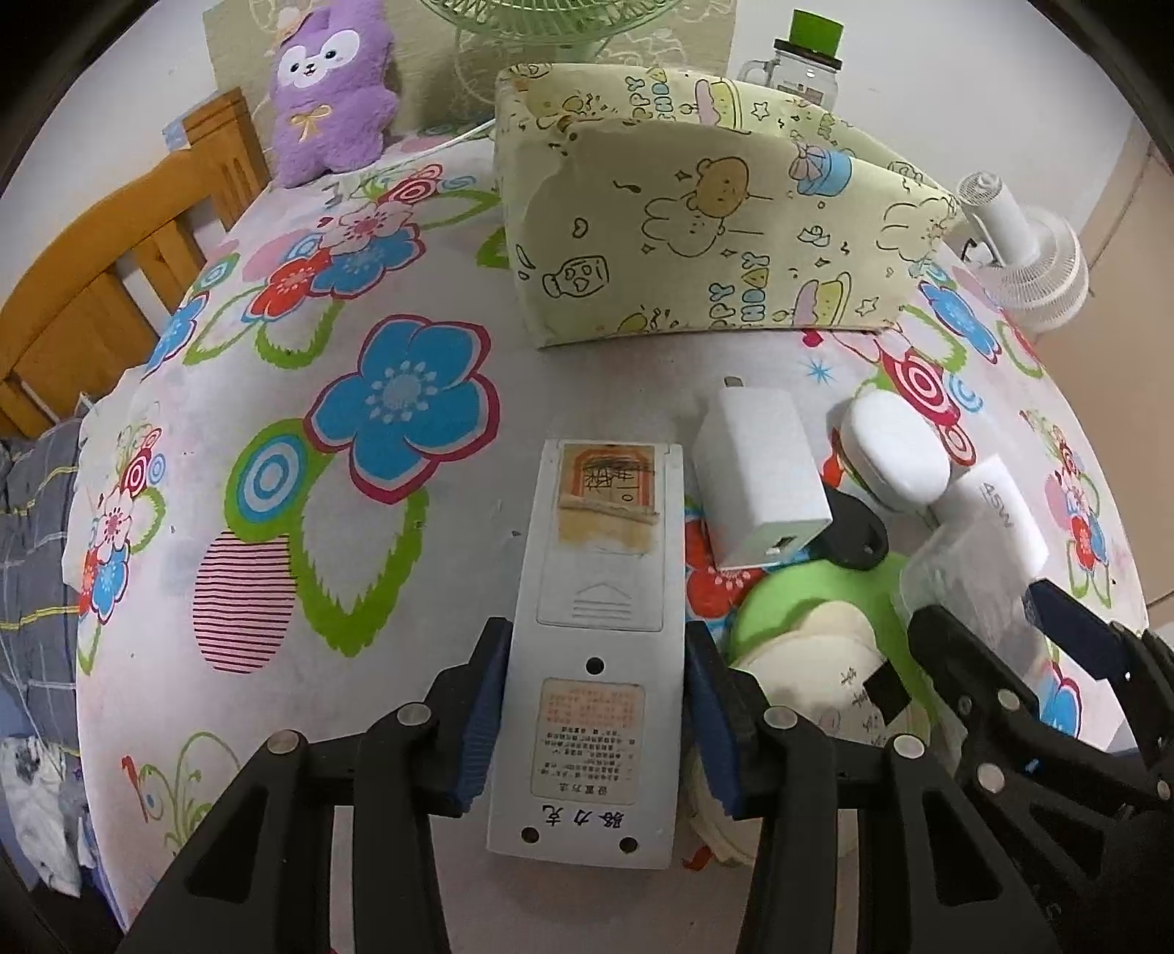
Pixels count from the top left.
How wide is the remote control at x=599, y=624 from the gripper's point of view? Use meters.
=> Roughly 0.042 m.
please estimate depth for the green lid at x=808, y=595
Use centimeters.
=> Roughly 13.0 cm.
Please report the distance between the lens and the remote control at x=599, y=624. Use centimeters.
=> Roughly 10.8 cm.
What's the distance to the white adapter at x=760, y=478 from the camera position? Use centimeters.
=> Roughly 11.6 cm.
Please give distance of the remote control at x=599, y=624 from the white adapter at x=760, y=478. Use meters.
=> Roughly 0.058 m.
